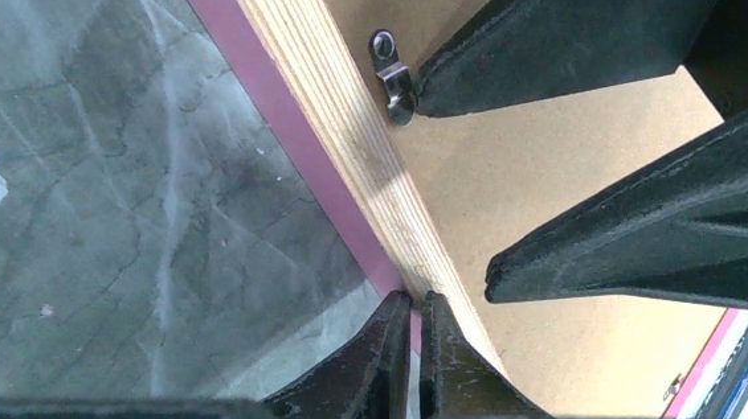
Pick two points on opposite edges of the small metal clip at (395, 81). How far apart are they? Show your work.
Actual span ≈ 2.3 cm
Opposite edges: (379, 31), (408, 122)
Apparent span = √((408 − 379)² + (122 − 31)²) = 96 px
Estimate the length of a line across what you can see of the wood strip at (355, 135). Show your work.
Actual span ≈ 1.4 cm
Opposite edges: (327, 152), (384, 118)
Apparent span = √((384 − 327)² + (152 − 118)²) = 66 px
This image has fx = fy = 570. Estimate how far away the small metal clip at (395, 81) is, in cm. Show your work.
Distance = focal length × actual span / apparent span = 570 × 2.3 / 96 = 13.7 cm
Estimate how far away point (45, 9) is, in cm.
9.2
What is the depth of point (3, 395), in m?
0.103
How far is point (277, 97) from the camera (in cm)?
11.6
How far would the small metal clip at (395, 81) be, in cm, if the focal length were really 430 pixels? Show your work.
Distance = focal length × actual span / apparent span = 430 × 2.3 / 96 = 10.3 cm
